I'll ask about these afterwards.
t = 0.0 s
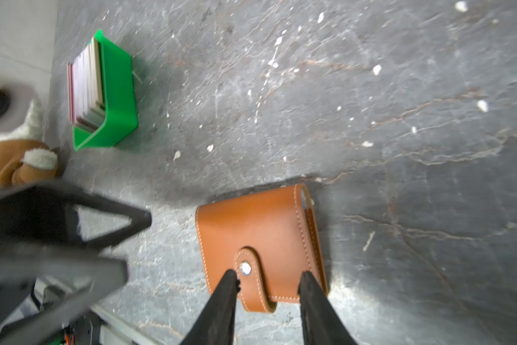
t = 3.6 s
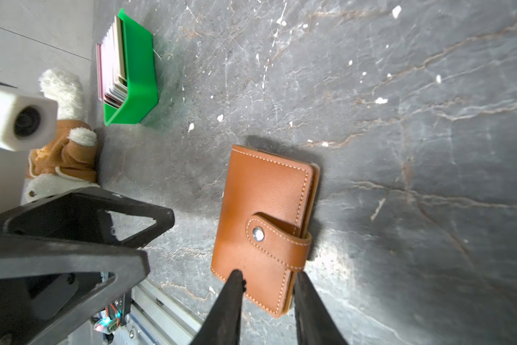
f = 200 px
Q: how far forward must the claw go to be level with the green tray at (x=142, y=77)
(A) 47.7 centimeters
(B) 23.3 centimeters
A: B
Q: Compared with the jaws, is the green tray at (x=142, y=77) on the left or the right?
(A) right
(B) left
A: B
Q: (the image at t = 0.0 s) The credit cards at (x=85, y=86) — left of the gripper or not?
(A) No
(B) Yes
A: B
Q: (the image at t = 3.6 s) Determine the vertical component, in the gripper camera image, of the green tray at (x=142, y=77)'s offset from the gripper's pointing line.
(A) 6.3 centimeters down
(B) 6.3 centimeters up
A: B
